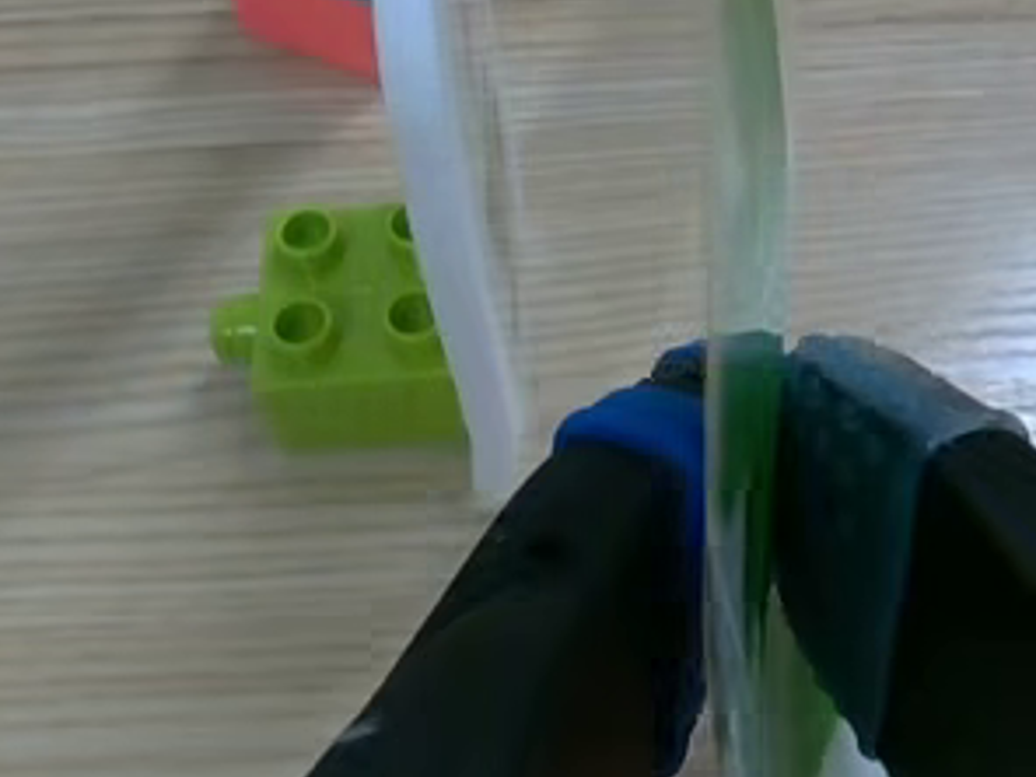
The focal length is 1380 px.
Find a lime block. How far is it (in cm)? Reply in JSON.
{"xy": [344, 327], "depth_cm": 19.7}
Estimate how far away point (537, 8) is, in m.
0.26
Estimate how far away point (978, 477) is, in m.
0.10
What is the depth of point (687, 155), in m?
0.24
